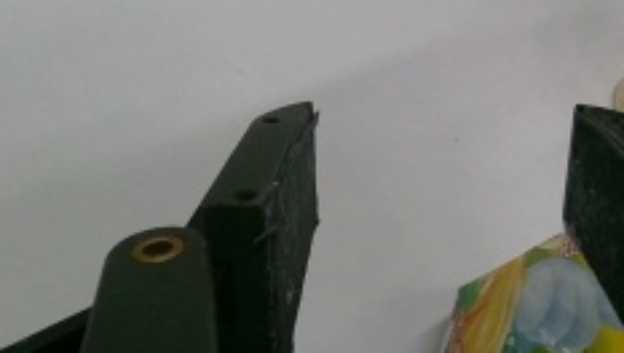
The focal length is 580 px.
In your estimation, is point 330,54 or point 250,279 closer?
point 250,279

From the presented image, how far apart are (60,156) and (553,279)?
0.166 m

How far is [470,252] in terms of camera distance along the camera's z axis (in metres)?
0.241

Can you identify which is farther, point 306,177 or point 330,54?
point 330,54

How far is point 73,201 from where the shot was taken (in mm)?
205

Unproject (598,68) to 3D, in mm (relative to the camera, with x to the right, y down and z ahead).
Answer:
(174, -65, 330)

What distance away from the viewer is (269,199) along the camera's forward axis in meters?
0.079

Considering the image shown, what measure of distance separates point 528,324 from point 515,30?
0.714ft

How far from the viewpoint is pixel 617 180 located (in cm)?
8.5

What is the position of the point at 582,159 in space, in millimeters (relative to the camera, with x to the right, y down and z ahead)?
(48, -3, 98)

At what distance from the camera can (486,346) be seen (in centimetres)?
16.6

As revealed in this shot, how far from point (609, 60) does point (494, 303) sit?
0.776 feet

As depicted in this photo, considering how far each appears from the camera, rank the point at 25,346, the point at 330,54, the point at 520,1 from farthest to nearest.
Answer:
the point at 520,1
the point at 330,54
the point at 25,346

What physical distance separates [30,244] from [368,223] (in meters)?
0.117

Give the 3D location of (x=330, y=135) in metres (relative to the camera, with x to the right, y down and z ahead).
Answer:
(0.009, -0.018, 0.249)

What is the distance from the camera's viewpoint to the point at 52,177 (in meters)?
0.207

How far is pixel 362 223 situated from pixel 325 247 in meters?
0.020

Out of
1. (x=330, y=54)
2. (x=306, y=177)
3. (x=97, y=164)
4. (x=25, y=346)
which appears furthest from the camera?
(x=330, y=54)

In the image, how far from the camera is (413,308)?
221mm

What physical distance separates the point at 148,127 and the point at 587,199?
0.171m

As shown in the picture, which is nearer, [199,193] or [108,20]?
[199,193]

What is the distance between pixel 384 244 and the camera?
0.231 metres

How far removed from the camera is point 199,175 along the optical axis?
22.3 cm
